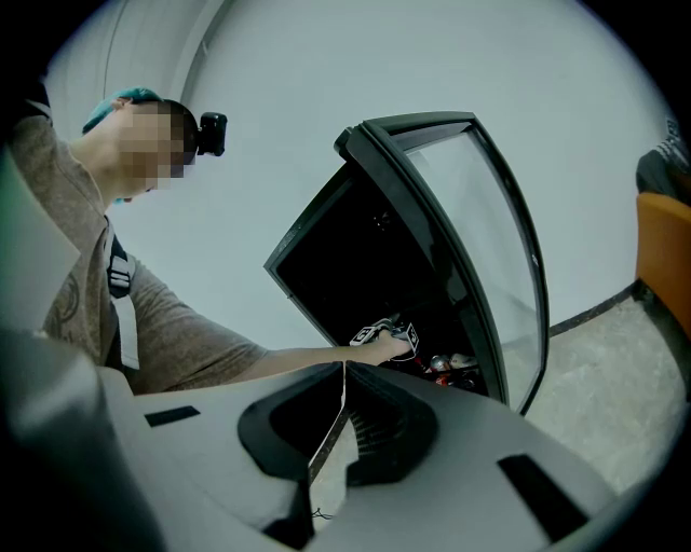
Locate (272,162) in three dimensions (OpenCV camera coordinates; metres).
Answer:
(-0.361, -0.572, 0.669)

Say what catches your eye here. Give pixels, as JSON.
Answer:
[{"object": "fridge", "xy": [355, 249]}]

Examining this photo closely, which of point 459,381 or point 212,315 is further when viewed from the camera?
point 212,315

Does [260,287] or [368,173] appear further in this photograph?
[260,287]

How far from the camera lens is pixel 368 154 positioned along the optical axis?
145mm

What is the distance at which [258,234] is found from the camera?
2.834ft

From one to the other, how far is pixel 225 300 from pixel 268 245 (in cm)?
39.9

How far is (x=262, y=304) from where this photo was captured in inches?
36.40

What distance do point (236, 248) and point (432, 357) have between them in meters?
1.23

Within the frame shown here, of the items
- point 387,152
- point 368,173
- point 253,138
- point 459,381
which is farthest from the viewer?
point 253,138

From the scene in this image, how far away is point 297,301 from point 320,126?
708mm

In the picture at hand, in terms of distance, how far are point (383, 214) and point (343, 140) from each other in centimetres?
13.0

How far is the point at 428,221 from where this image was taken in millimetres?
152

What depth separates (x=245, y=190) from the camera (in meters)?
0.78

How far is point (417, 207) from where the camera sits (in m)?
0.15

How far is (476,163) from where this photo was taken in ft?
0.92

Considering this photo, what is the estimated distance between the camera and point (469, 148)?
260 millimetres

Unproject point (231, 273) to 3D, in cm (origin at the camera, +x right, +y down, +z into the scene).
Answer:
(-68.6, -2.7, 86.7)
